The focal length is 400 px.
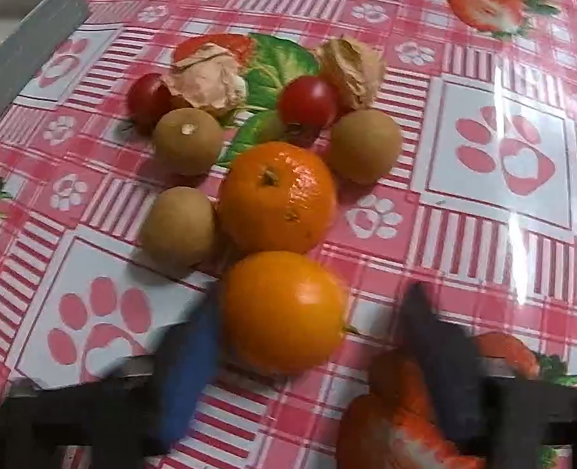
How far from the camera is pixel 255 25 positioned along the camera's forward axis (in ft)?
0.628

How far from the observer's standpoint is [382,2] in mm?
192

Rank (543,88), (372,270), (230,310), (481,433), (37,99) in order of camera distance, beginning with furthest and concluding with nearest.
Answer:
(37,99) > (543,88) > (372,270) > (230,310) > (481,433)

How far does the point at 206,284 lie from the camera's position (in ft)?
0.440

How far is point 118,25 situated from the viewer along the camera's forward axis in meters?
0.205

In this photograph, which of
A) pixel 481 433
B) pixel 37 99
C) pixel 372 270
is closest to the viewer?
pixel 481 433

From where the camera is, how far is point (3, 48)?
0.163 meters

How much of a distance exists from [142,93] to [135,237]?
60 millimetres

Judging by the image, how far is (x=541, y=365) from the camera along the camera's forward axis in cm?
11.0

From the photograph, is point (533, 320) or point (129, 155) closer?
point (533, 320)

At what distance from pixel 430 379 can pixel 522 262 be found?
70 mm

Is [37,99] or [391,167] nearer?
[391,167]

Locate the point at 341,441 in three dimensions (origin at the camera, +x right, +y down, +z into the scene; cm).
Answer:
(1.5, 6.3, 10.8)

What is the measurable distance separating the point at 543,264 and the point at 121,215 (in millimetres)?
161

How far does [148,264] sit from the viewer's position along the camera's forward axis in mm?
139

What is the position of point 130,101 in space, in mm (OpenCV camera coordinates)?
(-69, -55, 156)

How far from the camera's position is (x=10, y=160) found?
6.60 inches

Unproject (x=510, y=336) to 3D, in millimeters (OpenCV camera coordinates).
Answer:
(73, 36, 116)

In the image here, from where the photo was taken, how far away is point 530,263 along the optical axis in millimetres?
125

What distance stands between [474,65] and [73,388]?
201 millimetres

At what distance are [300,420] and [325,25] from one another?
181 mm

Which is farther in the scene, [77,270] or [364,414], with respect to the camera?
[77,270]

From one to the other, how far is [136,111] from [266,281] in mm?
102
